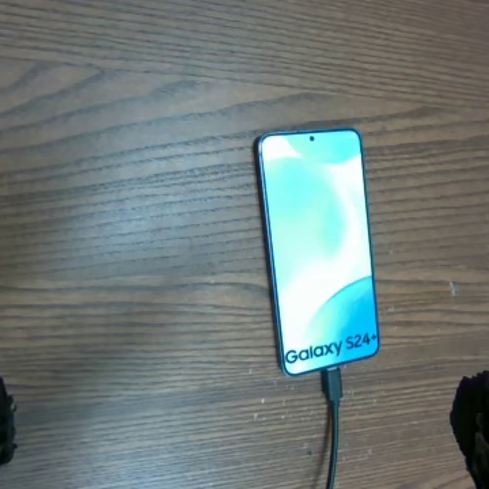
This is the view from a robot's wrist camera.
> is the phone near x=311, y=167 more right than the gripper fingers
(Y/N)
Y
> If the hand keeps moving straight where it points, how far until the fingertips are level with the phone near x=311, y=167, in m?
0.20 metres
